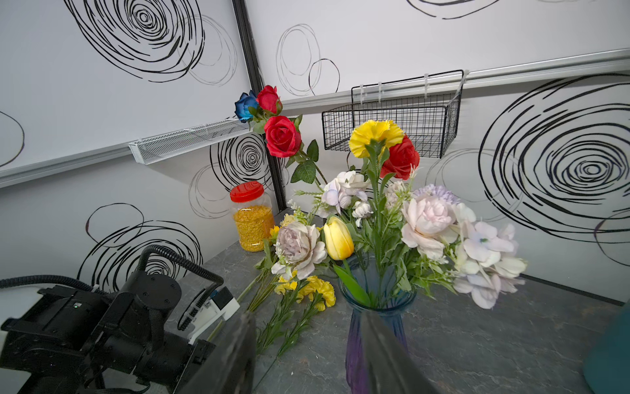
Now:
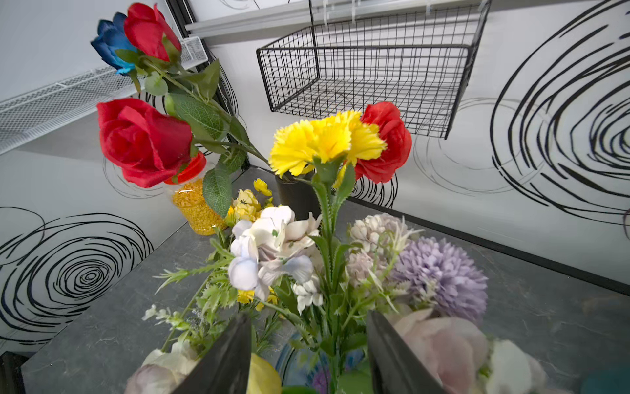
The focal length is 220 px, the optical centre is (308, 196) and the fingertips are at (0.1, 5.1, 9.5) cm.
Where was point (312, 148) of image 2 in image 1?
[371, 133]
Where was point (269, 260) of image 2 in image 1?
[345, 190]
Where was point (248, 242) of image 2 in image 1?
[335, 182]
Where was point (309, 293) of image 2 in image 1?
[364, 213]
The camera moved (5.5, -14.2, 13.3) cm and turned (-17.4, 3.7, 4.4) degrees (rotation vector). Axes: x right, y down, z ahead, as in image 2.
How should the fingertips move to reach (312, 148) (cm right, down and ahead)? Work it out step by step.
Match in image 1: (371, 133)
Lens distortion: small, but non-square pixels can throw off triangulation
Depth by eye ≈ 12.8 cm
Right of the camera ≈ 0.2 cm
Down from the camera ≈ -2.6 cm
Offset = (right, down, depth) - fingertips = (0.2, -2.6, 12.8) - (0.1, 5.1, 9.5) = (0.1, -7.7, 3.3) cm
Is that point where the fingertips would close? no
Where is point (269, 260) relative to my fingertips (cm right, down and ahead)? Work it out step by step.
Match in image 1: (345, 190)
Lens distortion: small
Without the rotation = (345, 190) rotated by (17.4, -3.7, -4.4) degrees = (329, 118)
Disparity in y = 118 - 260 = -142 px
Pixels from centre = 118 - 196 = -78 px
Depth = (focal length * move down - pixels from centre * move ahead) / disparity = (220 * (-14.2) - (-78) * 13.3) / (-142) = (-3124 - (-1037.4)) / (-142) = -2086.6 / (-142) = 14.7 cm
Right of the camera ≈ -2.5 cm
Down from the camera ≈ 4.0 cm
Offset = (right, down, depth) - fingertips = (-2.5, 4.0, 14.7) - (0.1, 5.1, 9.5) = (-2.6, -1.1, 5.2) cm
Is that point where the fingertips would close? no
